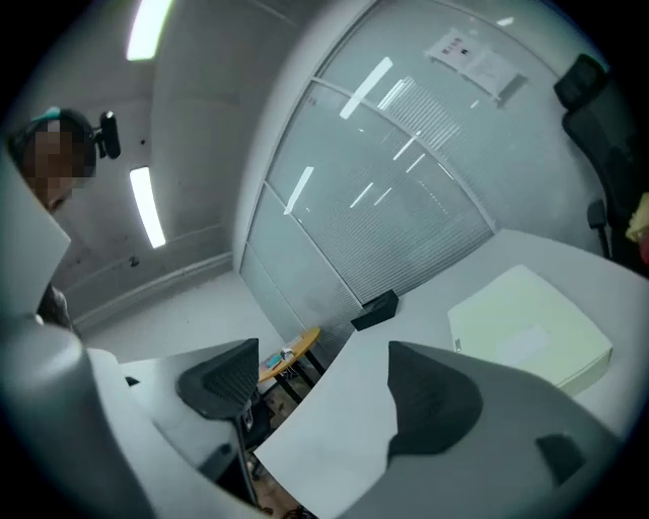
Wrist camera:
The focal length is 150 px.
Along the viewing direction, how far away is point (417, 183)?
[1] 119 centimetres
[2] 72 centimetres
[2] 72 centimetres
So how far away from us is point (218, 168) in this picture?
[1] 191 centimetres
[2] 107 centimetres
[1] 191 centimetres
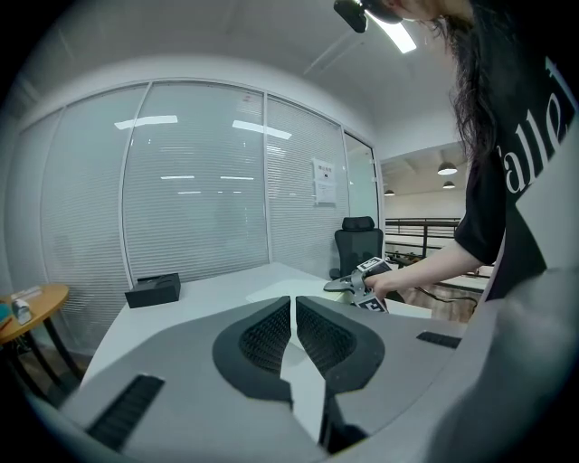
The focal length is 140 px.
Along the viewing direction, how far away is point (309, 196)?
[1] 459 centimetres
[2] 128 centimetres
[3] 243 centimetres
[2] 128 centimetres
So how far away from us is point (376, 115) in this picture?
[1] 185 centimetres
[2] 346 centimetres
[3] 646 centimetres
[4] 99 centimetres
[1] 185 centimetres
